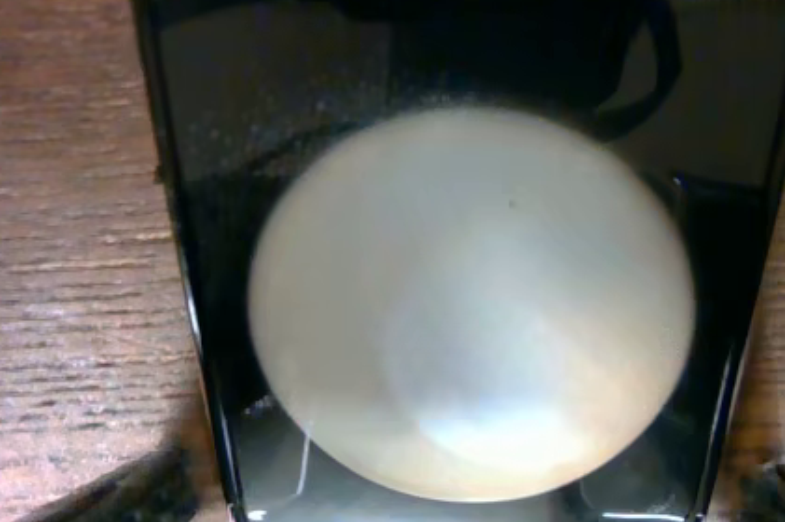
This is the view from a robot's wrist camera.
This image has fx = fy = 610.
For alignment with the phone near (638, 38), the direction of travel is right.
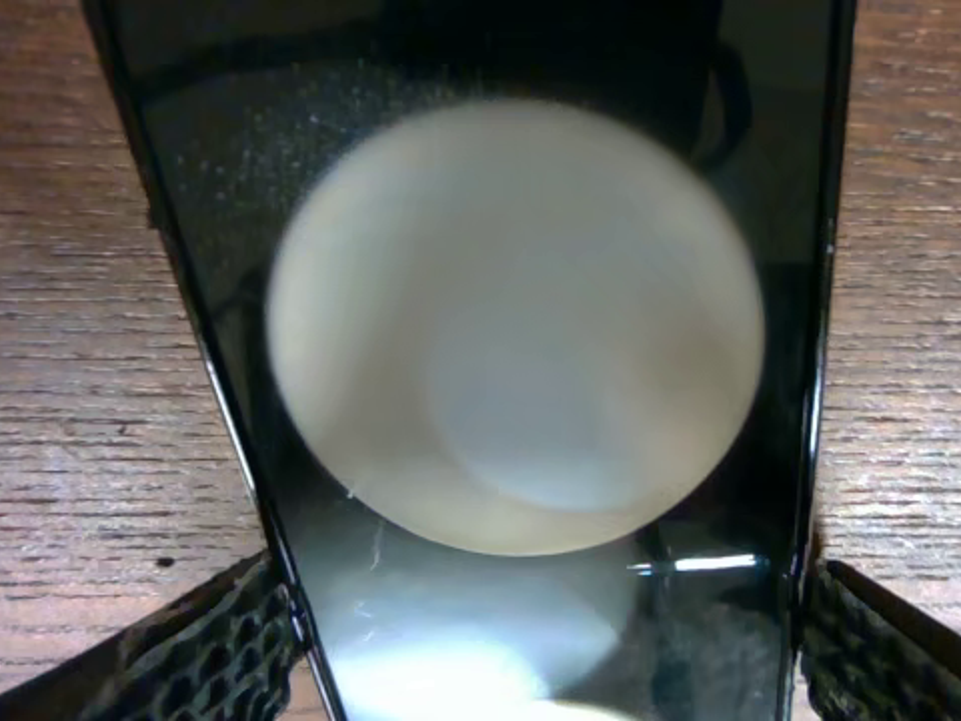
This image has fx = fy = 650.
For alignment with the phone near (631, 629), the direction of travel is right.
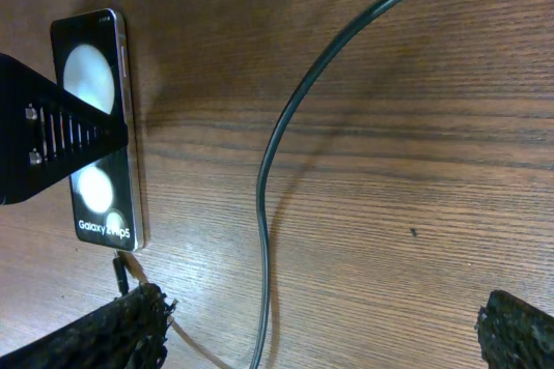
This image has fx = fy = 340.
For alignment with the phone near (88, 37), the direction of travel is left.
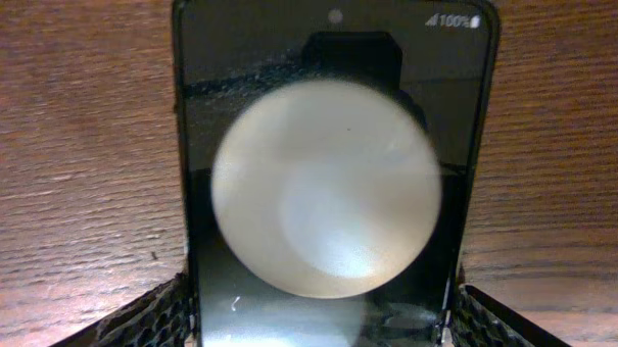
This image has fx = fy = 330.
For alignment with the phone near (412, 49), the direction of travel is right.
